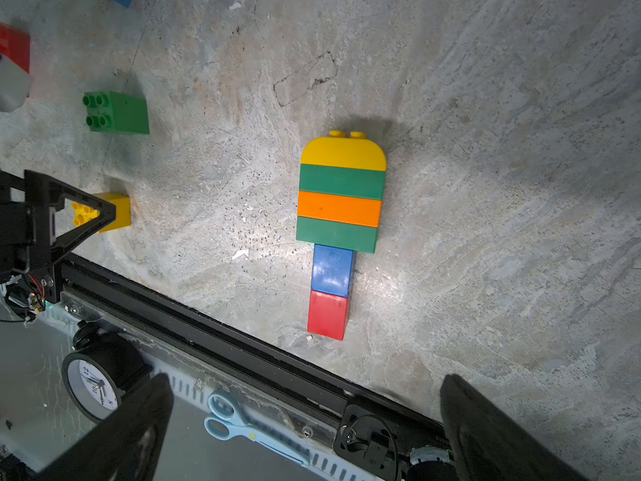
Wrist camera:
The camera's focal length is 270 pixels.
which direction should the robot hand go, and how much, to face the red brick at (9,43) straight on
Use centimetres. Answer in JSON. Count right and up as positive. -> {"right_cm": -32.0, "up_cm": 13.2}
What is the depth gap between the gripper fingertips and the red brick at (9,43), along the approach direction only? Use centimetres. Answer in JSON. -> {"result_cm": 28.3}
